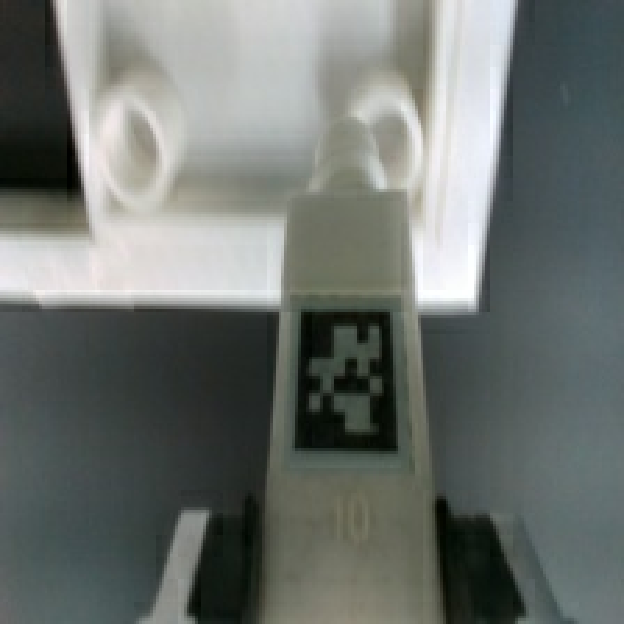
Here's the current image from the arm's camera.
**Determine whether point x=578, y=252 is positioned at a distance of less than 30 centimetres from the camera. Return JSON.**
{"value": true}

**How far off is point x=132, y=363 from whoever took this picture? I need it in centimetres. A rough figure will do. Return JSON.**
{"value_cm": 27}

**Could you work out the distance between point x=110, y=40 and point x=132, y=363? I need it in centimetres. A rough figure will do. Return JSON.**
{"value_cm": 11}

